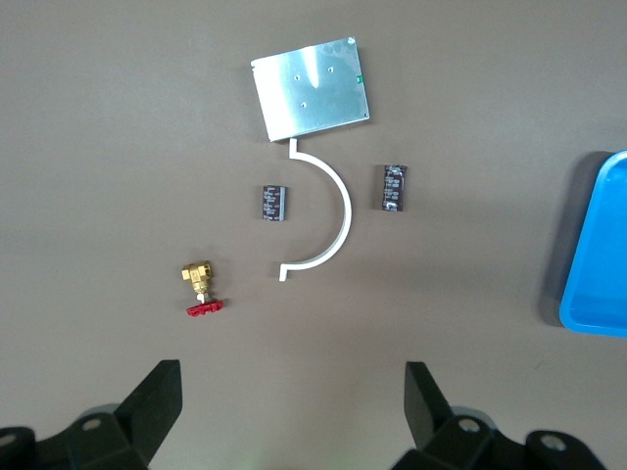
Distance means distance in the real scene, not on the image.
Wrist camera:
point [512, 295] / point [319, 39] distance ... 46 cm.
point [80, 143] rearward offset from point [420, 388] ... 39 cm.
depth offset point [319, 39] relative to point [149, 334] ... -9 cm.
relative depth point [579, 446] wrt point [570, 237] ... -46 cm.
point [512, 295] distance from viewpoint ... 57 cm.
